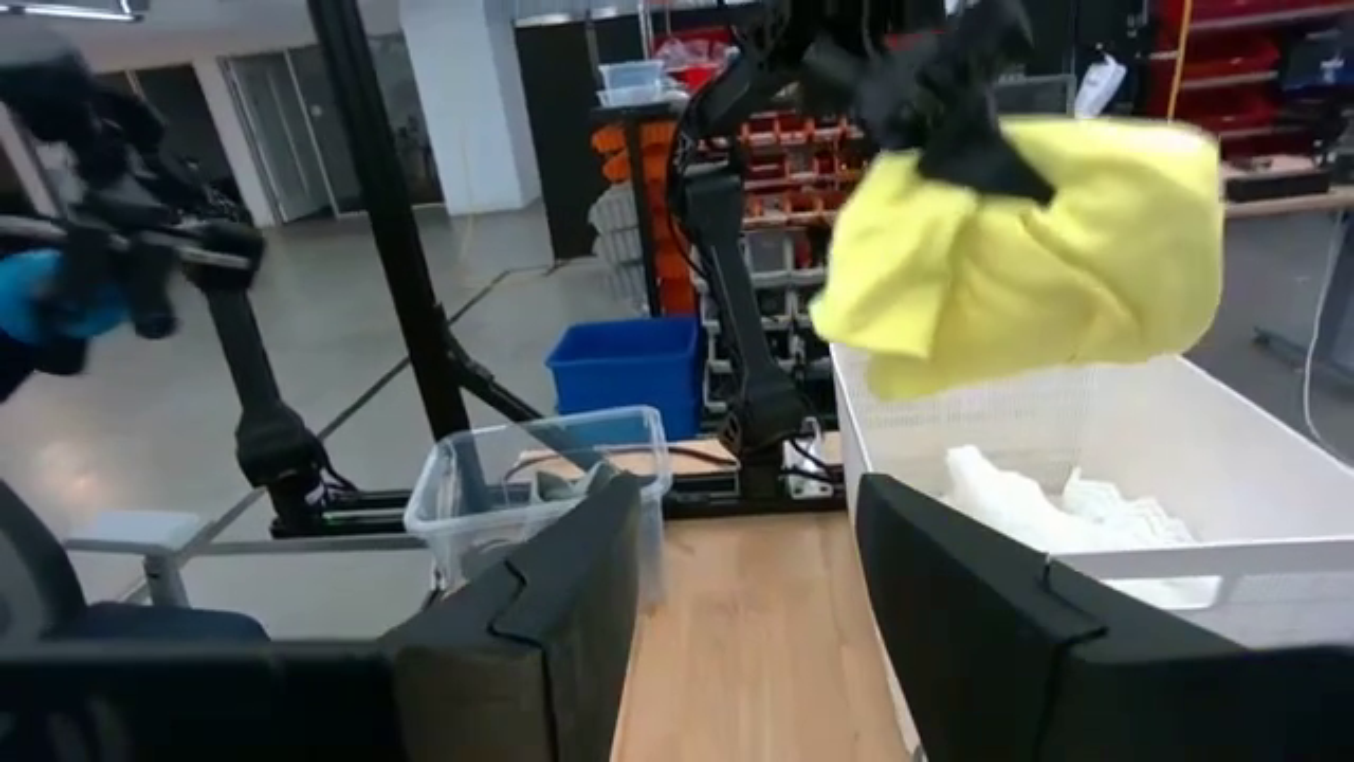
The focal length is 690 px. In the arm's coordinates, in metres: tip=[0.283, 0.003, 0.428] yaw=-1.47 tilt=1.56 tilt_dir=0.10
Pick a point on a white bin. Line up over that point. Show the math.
White bin: at (1185, 572)
Going straight down, the gripper lands: below the picture
Offset right in the picture: about 0.258 m
Offset up in the picture: about 0.234 m
Picture right, in the arm's axes = (cos(yaw), sin(yaw)) = (cos(-1.47), sin(-1.47)) = (0.101, -0.995)
Picture up, in the arm's axes = (-sin(yaw), cos(yaw)) = (0.995, 0.101)
Move = offset right * picture right + offset up * picture up = 0.258 * (0.101, -0.995) + 0.234 * (0.995, 0.101) = (0.259, -0.233) m
Goal = tip + move = (0.283, 0.003) + (0.259, -0.233) = (0.542, -0.230) m
Distance to move = sqrt(0.259^2 + (-0.233)^2) = 0.348 m
Lined up before the move (within 0.02 m)? 0.348 >= 0.02, so no
